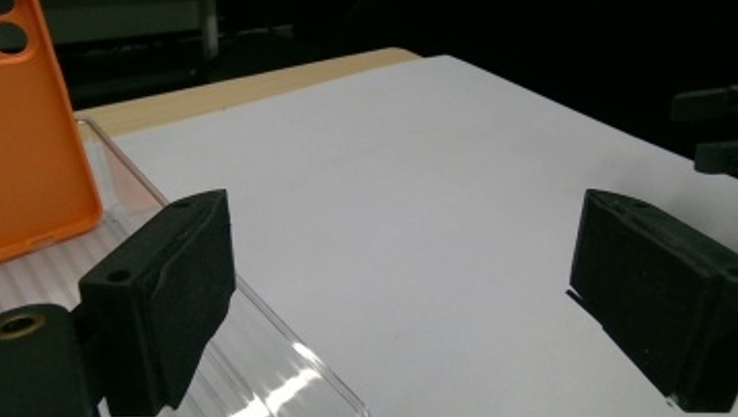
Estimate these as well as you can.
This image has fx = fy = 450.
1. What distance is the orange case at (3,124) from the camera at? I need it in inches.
That's 9.5 inches.
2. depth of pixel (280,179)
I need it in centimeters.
Maybe 37.5 centimeters.
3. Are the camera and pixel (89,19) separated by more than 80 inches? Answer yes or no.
no
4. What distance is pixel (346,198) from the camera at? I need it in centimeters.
Roughly 36.9 centimeters.
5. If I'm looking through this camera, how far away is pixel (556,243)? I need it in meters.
0.365 meters from the camera.
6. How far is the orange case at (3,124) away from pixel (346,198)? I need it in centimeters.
Just about 22.3 centimeters.
